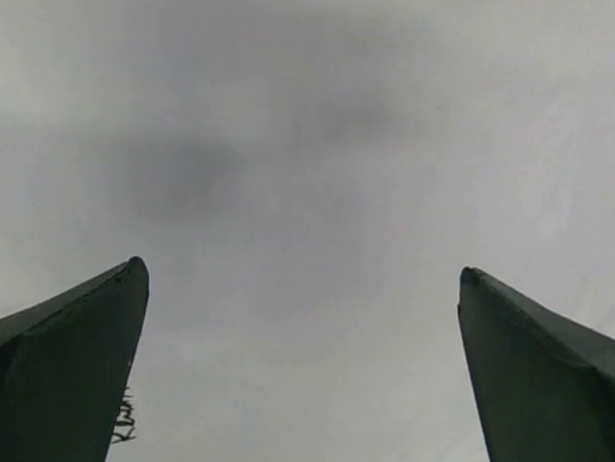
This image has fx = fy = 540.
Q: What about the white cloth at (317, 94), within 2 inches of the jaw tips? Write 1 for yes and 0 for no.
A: 0
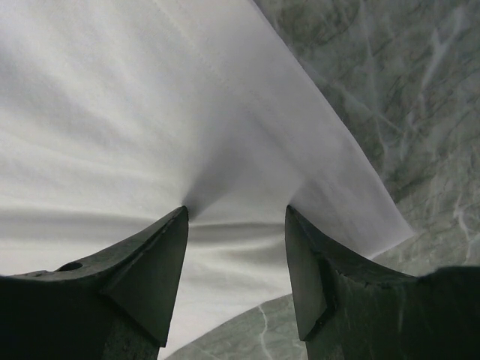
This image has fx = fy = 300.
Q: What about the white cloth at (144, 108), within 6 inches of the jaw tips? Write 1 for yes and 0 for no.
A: 1
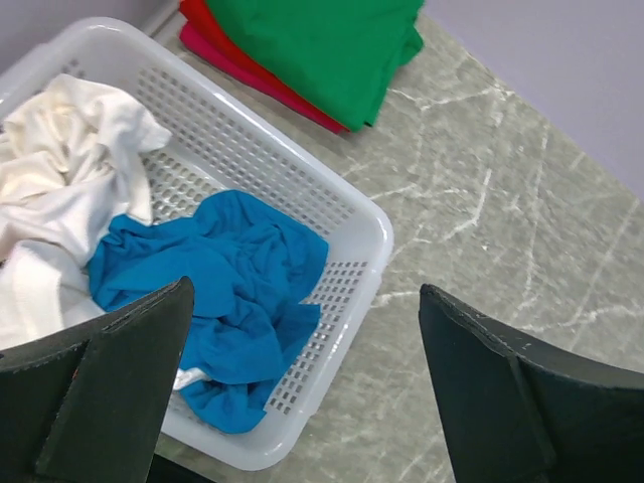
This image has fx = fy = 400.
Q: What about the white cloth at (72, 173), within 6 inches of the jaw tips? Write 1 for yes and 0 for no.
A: 0
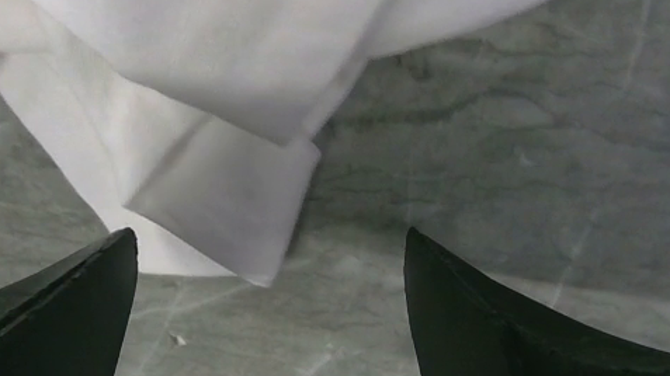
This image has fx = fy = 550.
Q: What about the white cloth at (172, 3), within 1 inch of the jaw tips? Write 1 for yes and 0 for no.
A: 0
